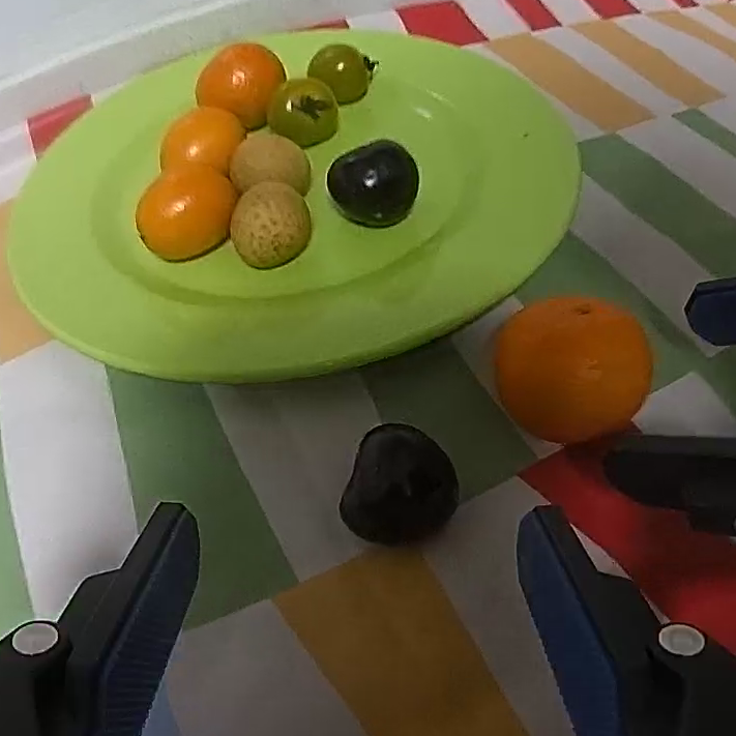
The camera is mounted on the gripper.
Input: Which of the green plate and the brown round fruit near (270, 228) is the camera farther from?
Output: The green plate
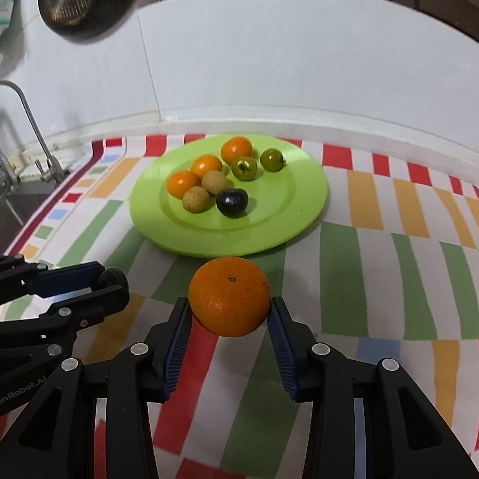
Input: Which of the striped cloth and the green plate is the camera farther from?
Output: The green plate
